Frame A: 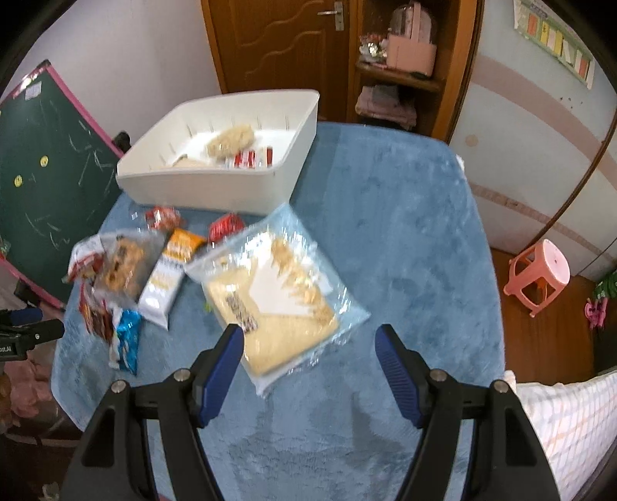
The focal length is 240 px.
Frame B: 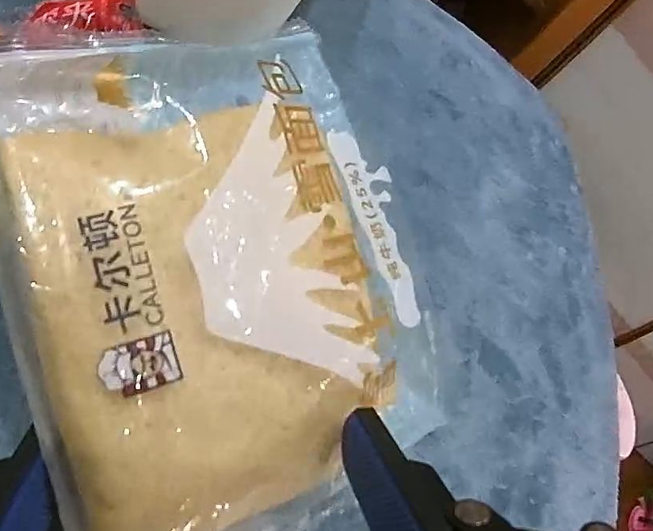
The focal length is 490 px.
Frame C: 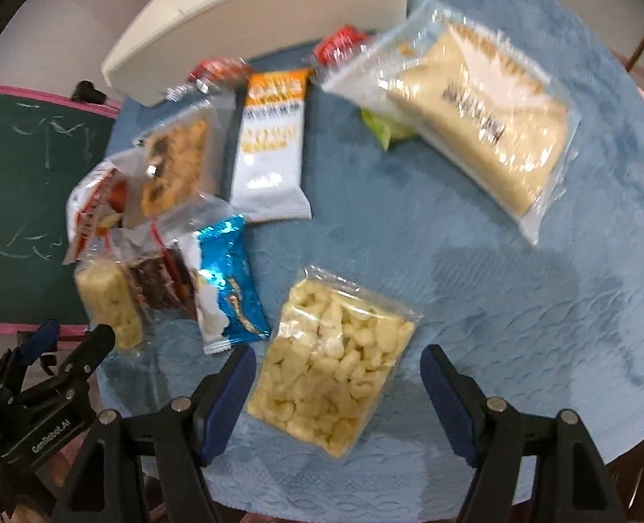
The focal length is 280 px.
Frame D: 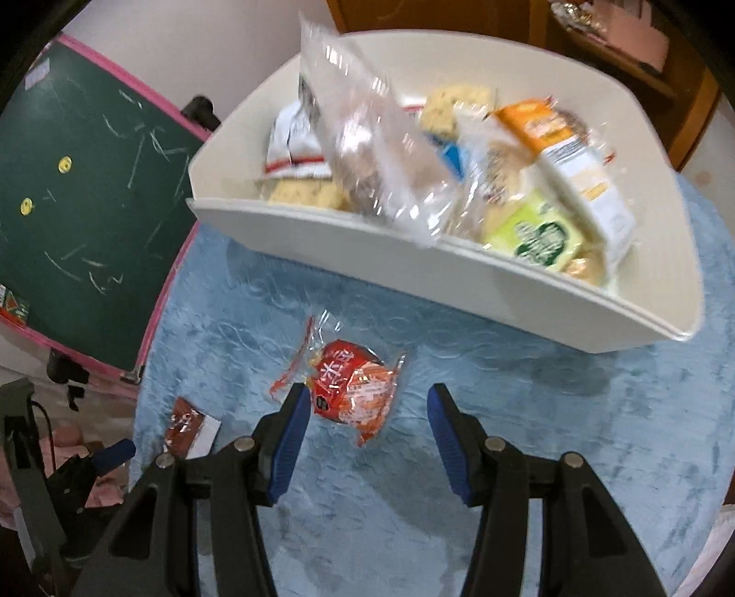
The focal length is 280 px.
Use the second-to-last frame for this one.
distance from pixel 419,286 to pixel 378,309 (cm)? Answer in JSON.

{"result_cm": 3.5}

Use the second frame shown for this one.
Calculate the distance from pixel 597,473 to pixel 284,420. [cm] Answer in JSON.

{"result_cm": 22.2}

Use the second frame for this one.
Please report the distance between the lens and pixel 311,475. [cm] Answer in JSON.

{"result_cm": 11.5}

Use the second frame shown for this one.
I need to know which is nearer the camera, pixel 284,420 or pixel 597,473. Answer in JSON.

{"result": "pixel 284,420"}

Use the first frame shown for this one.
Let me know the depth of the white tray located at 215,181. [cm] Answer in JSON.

{"result_cm": 25.1}

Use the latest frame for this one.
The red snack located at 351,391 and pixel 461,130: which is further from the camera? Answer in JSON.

{"result": "pixel 461,130"}

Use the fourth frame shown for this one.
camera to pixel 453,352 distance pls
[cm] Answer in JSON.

{"result_cm": 16.3}

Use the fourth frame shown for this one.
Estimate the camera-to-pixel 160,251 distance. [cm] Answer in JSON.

{"result_cm": 41.1}

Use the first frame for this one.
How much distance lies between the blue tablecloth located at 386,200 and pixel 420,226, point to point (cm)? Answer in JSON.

{"result_cm": 6.0}

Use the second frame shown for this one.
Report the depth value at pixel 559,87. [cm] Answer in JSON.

{"result_cm": 75.2}

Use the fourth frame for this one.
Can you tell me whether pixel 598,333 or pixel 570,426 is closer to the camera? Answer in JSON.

{"result": "pixel 598,333"}

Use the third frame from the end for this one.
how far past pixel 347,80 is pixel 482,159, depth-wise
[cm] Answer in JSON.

{"result_cm": 4.2}

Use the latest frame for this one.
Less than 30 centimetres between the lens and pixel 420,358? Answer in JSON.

{"result": true}

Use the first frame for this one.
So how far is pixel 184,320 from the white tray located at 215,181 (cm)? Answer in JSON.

{"result_cm": 16.5}

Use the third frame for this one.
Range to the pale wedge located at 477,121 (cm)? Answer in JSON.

{"result_cm": 11.3}

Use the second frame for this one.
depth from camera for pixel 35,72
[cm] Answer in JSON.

{"result_cm": 9.6}

